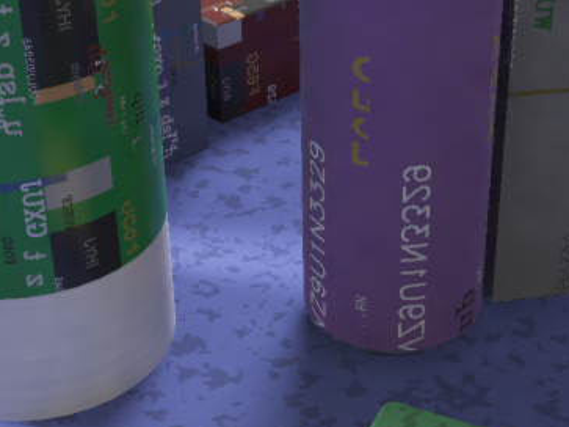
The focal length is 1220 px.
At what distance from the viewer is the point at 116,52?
29.2cm

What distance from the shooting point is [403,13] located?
28.9 centimetres

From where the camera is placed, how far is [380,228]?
12.72 inches

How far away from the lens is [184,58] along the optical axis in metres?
0.43

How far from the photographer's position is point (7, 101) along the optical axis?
0.28m

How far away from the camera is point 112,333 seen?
0.33 m

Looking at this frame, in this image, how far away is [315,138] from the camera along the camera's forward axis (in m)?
0.32

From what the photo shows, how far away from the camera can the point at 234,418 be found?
33.1 cm

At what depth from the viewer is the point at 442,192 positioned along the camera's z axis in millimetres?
319
